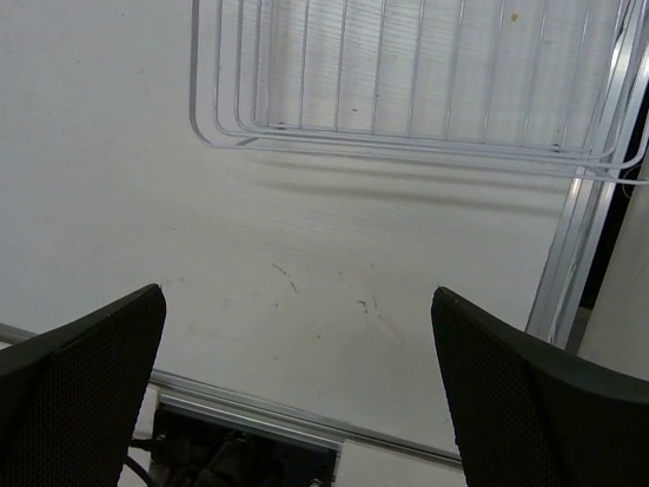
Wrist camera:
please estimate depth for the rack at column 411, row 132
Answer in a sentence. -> The rack at column 411, row 132 sits about 39.9 cm away.
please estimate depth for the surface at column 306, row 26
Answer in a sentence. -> The surface at column 306, row 26 sits about 39.6 cm away.
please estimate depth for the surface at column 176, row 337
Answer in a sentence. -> The surface at column 176, row 337 sits about 47.9 cm away.
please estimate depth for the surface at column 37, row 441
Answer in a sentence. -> The surface at column 37, row 441 sits about 8.1 cm away.
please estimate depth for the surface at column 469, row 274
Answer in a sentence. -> The surface at column 469, row 274 sits about 41.6 cm away.
